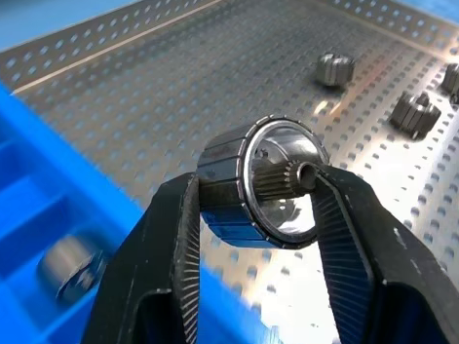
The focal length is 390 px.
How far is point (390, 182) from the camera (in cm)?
28.5
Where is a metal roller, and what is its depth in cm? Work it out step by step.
Position in the image: (415, 115)
Edge pixels: (404, 131), (427, 94)
Size in pixels = √((427 - 404)² + (131 - 94)²) = 44 px
Actual size ≈ 3.6 cm
Distance = focal length × actual size / size in pixels = 390 × 3.6 / 44 = 31.9 cm
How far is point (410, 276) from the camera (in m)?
0.061
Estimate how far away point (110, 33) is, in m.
0.361
